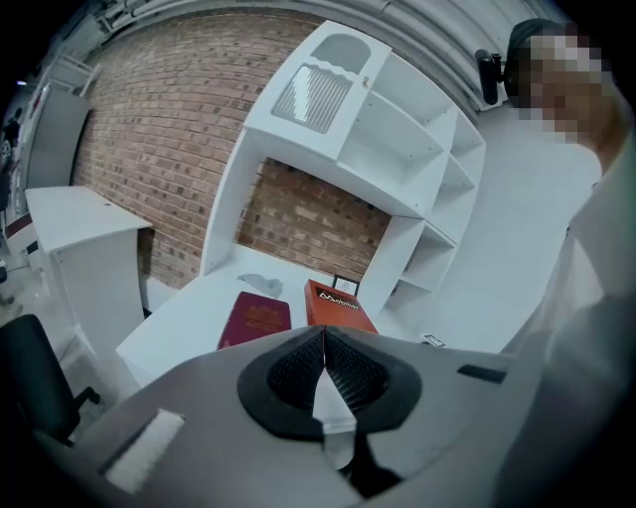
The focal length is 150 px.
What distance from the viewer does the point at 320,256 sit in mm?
820

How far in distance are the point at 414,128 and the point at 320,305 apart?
2.373 feet

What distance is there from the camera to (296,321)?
1.522ft

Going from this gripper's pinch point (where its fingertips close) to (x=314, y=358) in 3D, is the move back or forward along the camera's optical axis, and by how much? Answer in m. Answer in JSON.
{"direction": "back", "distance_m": 0.020}

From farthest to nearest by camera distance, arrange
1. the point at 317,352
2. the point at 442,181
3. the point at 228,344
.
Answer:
the point at 442,181, the point at 228,344, the point at 317,352

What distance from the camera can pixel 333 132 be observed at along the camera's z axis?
0.372 m

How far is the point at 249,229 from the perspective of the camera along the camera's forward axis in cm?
71.9

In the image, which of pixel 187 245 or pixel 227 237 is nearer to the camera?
pixel 227 237

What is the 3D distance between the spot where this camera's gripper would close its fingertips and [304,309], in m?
0.474

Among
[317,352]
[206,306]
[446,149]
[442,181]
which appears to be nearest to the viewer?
[317,352]

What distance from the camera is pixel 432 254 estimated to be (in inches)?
27.93

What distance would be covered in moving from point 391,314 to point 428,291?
254mm

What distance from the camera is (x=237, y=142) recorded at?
0.351 m

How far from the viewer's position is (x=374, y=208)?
790 mm

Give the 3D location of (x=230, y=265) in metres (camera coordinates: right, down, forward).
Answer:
(-0.400, 0.052, 0.599)

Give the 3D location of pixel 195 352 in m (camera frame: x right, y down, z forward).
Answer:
(-0.257, 0.203, 0.219)

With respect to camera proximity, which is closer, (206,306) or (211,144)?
(206,306)

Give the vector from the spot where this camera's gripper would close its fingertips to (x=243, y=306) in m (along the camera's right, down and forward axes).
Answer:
(-0.216, 0.088, 0.256)

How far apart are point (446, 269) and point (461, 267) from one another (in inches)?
14.05

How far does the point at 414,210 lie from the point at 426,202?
0.085 metres

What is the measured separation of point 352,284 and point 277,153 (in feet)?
2.328

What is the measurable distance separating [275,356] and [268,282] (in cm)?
56.7

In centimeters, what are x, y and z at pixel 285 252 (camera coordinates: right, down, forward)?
(-19.0, -0.5, 78.2)

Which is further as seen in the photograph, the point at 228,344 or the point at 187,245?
the point at 187,245

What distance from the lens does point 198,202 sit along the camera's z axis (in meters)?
0.635

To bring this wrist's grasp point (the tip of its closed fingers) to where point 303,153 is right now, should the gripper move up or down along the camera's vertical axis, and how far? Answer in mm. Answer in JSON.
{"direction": "up", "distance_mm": 371}

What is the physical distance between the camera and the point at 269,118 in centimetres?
33.5
